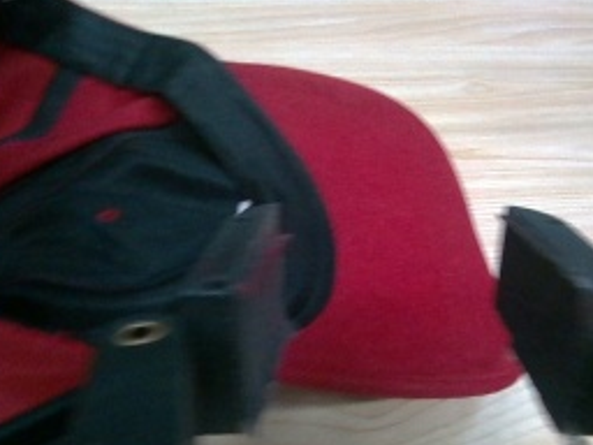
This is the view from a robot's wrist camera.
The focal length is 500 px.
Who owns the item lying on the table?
The photo can't show who owns it.
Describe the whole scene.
A red and black cap lies upside down on a pale wood-grain surface, with its brim pointing to the right. Dark gripper fingers appear in the foreground, and the picture is a little blurry.
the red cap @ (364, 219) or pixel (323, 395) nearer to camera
pixel (323, 395)
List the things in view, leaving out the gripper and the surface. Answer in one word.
Cap
